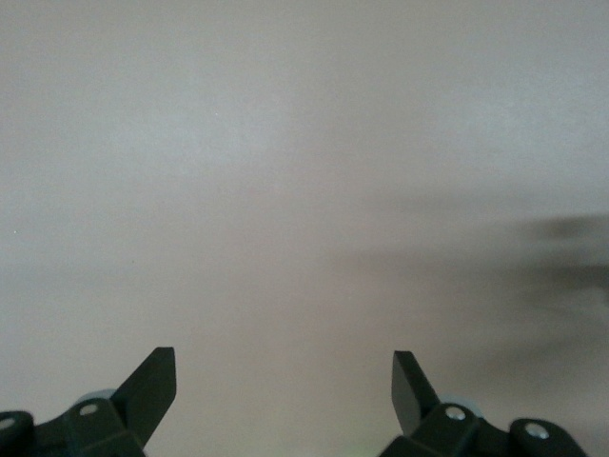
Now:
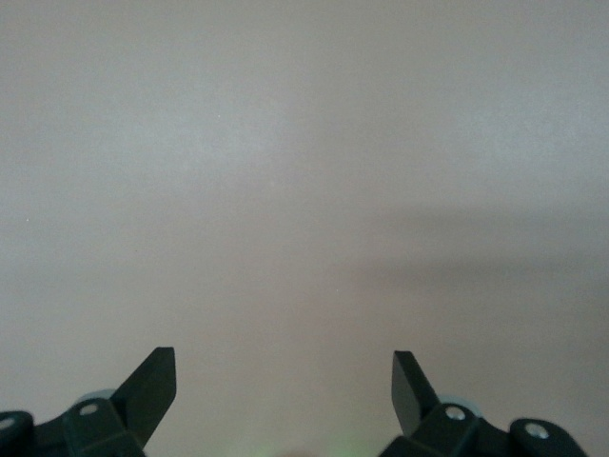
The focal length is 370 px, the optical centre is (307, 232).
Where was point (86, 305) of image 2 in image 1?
[81, 319]
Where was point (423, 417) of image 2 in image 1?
on the gripper
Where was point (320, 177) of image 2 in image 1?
[327, 178]
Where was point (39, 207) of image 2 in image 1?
[26, 217]
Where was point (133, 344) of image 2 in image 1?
[133, 359]
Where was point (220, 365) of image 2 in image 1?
[225, 379]
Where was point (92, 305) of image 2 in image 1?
[88, 319]
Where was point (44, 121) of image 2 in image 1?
[27, 124]
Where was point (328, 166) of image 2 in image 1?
[336, 165]
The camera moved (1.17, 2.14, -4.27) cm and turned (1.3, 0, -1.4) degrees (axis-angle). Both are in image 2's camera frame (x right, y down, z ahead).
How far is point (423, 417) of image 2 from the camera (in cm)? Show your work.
In image 1: it moves with the camera, so can't triangulate
Depth: about 11.4 cm
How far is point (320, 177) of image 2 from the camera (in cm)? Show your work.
In image 1: (327, 178)
Lens distortion: small
Corrected for the turn = (327, 178) rotated by (-1.3, 0, 1.4) degrees = (328, 187)
Disparity in y = 187 - 177 = 10 px
Pixels from centre = 187 - 232 = -45 px
Depth = (focal length * move down - pixels from centre * move ahead) / disparity = (370 * 2.14 - (-45) * (-4.27)) / 10 = (791.8 - 192.15) / 10 = 599.65 / 10 = 60.0 cm
